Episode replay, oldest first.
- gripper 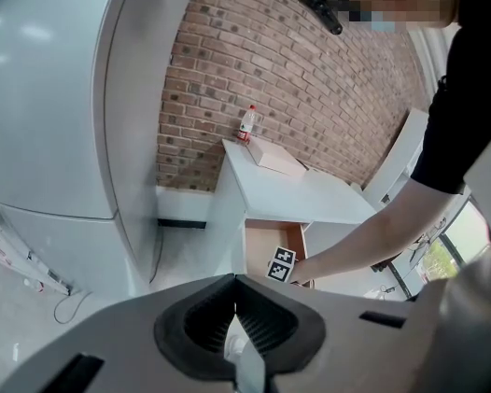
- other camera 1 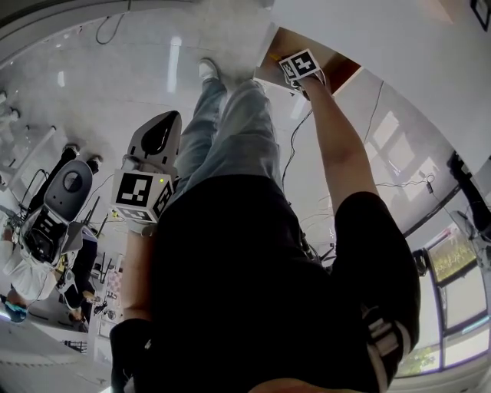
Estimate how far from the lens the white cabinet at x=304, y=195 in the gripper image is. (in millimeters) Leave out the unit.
581

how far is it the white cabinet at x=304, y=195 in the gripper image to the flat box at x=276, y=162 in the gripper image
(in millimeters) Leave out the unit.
192

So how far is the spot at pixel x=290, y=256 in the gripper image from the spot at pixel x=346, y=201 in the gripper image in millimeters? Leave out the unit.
689

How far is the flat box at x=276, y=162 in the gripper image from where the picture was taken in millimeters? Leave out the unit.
628

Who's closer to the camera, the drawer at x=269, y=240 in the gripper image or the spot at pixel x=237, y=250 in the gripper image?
spot at pixel x=237, y=250 in the gripper image

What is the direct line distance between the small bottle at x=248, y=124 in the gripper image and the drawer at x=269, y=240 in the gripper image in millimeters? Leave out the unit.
609

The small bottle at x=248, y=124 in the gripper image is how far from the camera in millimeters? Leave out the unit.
731

